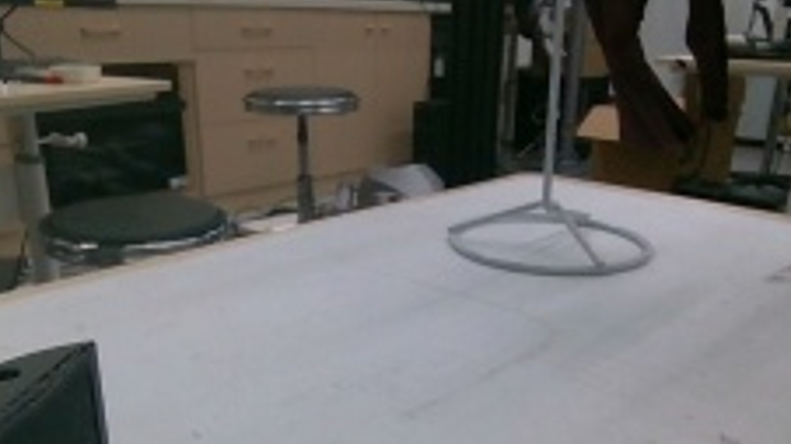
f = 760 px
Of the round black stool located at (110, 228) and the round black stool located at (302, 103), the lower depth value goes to the round black stool located at (110, 228).
